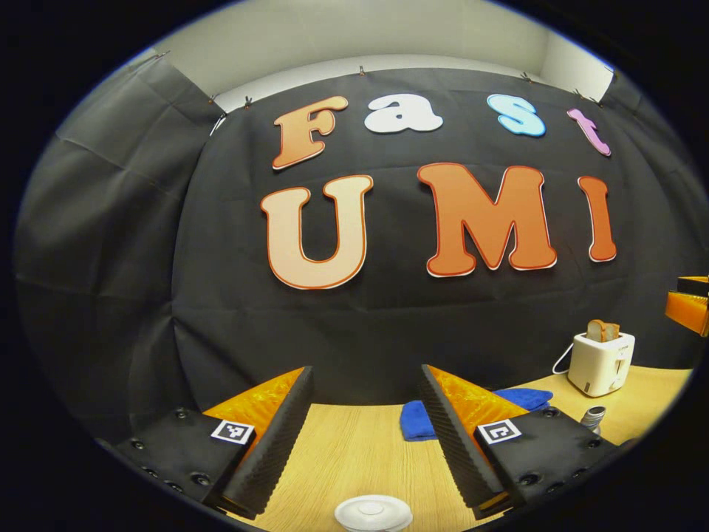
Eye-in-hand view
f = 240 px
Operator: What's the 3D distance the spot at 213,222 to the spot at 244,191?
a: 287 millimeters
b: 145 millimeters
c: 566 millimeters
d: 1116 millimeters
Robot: b
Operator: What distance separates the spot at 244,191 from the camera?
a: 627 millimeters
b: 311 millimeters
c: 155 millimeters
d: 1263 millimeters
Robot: a
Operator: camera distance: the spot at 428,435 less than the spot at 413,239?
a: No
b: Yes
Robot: b
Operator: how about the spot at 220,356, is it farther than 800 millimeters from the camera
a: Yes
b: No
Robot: b
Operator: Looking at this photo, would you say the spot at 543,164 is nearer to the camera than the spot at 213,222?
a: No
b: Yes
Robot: b
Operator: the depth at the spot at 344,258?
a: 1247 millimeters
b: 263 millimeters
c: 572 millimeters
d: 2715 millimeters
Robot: c
